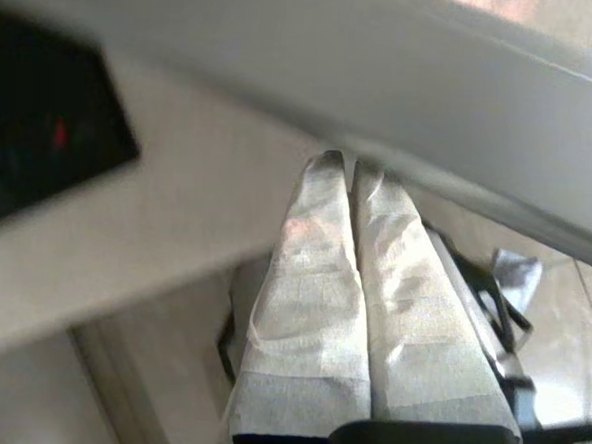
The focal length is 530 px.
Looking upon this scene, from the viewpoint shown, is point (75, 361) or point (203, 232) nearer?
point (203, 232)

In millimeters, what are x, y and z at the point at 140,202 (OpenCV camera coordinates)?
(-123, -15, 412)

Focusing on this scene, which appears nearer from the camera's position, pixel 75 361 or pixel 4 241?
pixel 4 241

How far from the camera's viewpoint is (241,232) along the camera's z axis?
1.309 ft

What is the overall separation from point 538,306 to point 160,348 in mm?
907

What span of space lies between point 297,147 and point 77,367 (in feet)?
3.91

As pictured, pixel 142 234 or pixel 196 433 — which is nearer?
pixel 142 234

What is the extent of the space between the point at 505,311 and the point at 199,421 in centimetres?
82.4

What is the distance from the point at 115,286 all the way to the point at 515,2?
1.213 ft

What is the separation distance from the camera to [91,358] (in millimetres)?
1378

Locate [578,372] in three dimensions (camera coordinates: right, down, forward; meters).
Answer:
(0.608, 0.323, 1.140)

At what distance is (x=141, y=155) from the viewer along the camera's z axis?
0.40 metres

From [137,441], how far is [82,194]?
3.904 ft

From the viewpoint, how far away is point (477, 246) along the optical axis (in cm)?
112.5

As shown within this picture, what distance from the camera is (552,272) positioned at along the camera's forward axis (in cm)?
110.7

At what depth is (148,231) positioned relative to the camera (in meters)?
0.42

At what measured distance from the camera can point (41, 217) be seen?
1.434ft

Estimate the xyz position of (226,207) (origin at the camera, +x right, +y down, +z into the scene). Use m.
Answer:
(-0.053, -0.011, 0.398)

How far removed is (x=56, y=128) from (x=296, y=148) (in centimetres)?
19.6

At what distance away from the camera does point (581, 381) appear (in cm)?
114.3

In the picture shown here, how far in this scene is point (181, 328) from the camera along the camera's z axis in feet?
4.35
